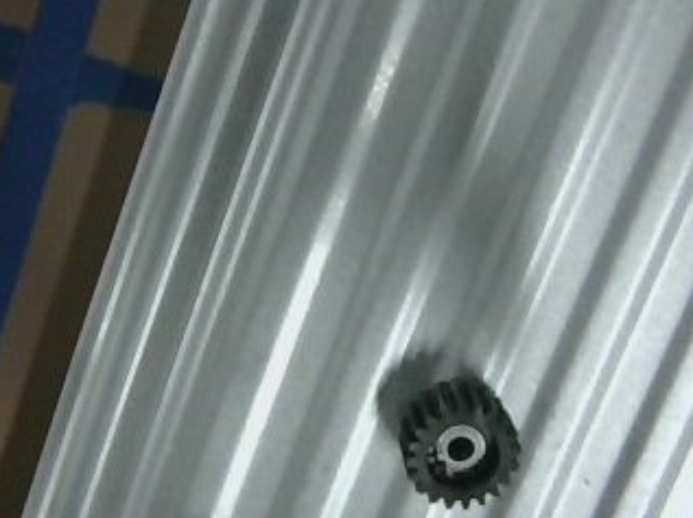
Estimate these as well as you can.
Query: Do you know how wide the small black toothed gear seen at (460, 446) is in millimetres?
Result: ~20 mm
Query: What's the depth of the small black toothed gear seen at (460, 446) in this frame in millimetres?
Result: ~188 mm
